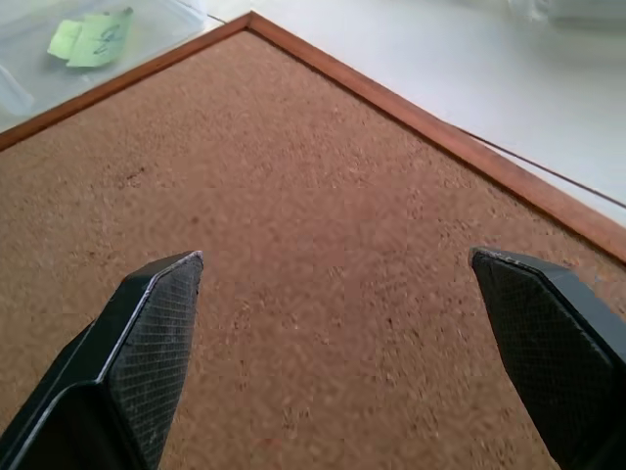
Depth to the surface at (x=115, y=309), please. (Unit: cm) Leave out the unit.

6.8

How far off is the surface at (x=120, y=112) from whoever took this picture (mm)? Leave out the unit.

288

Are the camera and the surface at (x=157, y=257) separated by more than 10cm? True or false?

true

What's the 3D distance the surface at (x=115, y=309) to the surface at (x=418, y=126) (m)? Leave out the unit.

0.213

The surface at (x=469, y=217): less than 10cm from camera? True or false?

false

